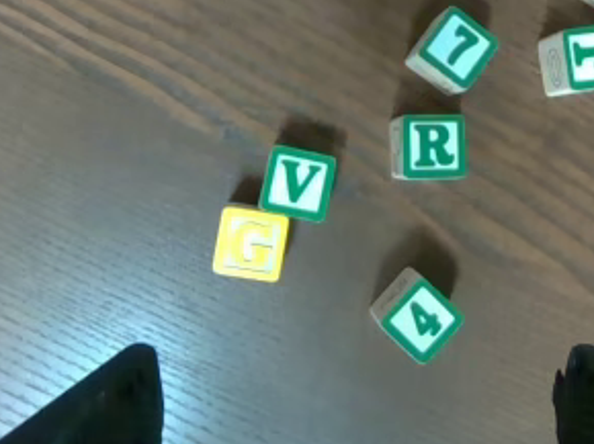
**Could you work out how the green-framed cube near (302, 170) must move to reach the yellow-faced cube near (248, 250), in terms of the camera's left/right, up/down and forward/back?**
Left: 24 mm, down: 36 mm, back: 4 mm.

**Does the green-framed cube near (302, 170) span less than 50 mm in width? Return a boolean.**
True

**Is the yellow-faced cube near (248, 250) narrow enough to fit between gripper fingers that open to 70 mm? Return a boolean.**
True

